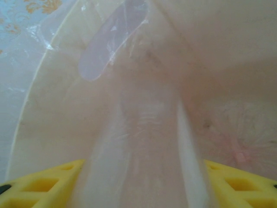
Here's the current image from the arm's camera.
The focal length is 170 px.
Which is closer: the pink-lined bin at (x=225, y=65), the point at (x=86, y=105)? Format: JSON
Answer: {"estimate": "point at (x=86, y=105)"}
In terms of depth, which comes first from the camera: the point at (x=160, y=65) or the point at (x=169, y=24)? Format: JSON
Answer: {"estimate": "point at (x=169, y=24)"}
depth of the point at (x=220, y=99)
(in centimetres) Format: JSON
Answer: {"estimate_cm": 29.5}
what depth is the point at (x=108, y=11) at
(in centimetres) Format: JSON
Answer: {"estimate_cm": 14.1}
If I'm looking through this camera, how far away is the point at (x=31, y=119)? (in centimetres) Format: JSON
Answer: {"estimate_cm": 12.4}
